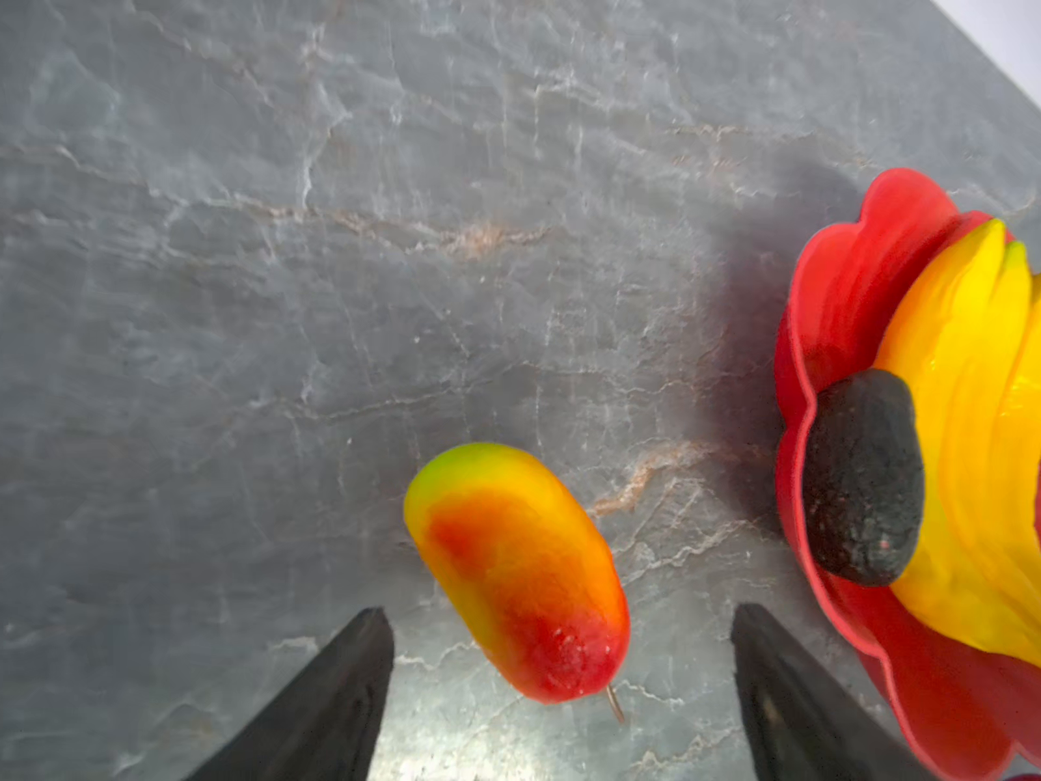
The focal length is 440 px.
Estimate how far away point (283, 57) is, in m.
0.16
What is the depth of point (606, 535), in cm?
17.7
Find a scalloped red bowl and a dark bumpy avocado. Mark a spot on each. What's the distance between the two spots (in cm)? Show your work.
Scalloped red bowl: at (976, 706), depth ≈ 19.1 cm
Dark bumpy avocado: at (863, 451), depth ≈ 18.0 cm
Difference across the image ≈ 12.0 cm
Depth difference = 19.1 - 18.0 = 1.1 cm
Total distance = √(difference across the image² + depth difference²) = √(12.0² + 1.1²) = 12.1 cm
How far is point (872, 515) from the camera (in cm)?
17.0
